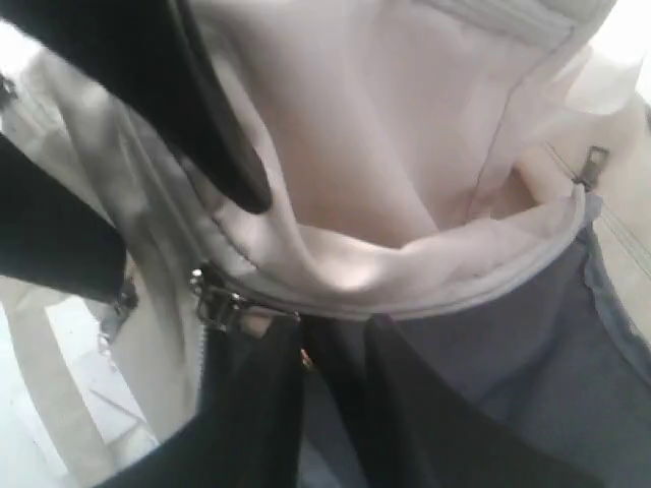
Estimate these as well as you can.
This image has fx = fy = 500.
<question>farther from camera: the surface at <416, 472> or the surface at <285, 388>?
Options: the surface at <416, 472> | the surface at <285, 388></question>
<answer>the surface at <285, 388></answer>
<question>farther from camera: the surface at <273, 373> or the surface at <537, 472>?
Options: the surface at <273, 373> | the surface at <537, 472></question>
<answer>the surface at <273, 373></answer>
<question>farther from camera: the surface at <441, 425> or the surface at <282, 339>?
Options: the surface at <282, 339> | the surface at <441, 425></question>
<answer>the surface at <282, 339></answer>
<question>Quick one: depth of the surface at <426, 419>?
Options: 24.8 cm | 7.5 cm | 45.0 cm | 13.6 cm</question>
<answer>7.5 cm</answer>
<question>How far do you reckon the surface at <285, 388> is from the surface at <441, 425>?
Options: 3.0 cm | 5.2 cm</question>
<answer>3.0 cm</answer>
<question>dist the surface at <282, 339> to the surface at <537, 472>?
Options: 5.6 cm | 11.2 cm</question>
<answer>5.6 cm</answer>
